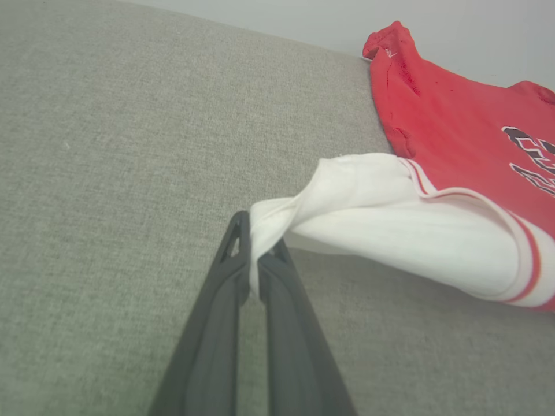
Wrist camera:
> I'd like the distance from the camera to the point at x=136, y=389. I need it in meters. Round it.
0.11 m
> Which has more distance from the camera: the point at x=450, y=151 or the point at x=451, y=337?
the point at x=450, y=151
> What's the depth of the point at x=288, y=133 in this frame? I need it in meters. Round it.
0.21 m
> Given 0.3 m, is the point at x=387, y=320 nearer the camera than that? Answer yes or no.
yes
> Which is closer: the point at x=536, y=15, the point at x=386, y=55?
the point at x=386, y=55
